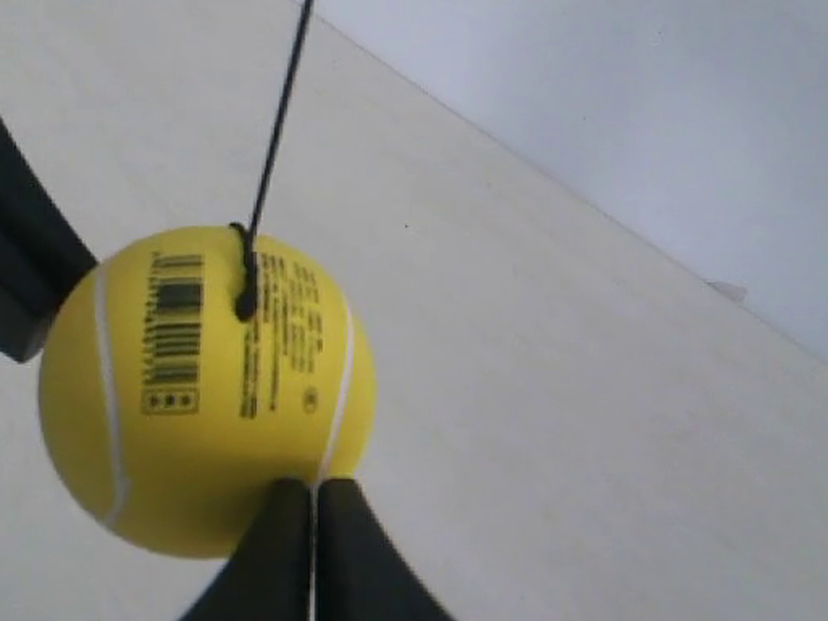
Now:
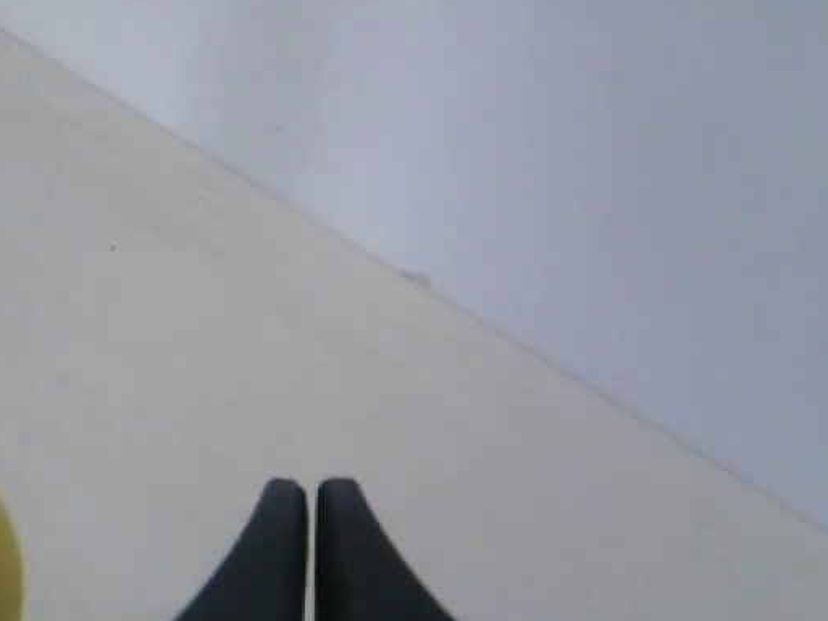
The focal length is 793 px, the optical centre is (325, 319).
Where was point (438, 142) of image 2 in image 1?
[778, 134]
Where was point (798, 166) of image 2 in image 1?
out of view
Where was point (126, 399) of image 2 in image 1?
[418, 369]
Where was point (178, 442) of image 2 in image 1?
[467, 420]
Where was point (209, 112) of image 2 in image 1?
[508, 90]
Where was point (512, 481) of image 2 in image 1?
out of view
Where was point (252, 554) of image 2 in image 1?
on the gripper
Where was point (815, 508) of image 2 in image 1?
out of view
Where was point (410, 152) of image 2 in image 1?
[741, 143]
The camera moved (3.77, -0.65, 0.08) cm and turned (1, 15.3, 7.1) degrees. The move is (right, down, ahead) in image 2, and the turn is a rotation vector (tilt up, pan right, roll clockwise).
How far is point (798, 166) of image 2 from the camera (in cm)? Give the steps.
Match in image 1: out of view, so can't triangulate
Depth ≈ 36.8 cm
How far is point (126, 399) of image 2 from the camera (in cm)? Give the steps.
Match in image 1: (418, 369)
Lens distortion: small
Without the rotation = (418, 369) rotated by (-1, -15.3, -7.1) degrees = (212, 384)
Disparity in x = 212 - 126 = 86 px
Pixels from centre = 212 - 325 = -113 px
Depth = (focal length · move right - pixels from centre · move ahead) / disparity = (793 · 3.77 - (-113) · 0.08) / 86 = (2989.61 - (-9.04)) / 86 = 2998.65 / 86 = 34.9 cm
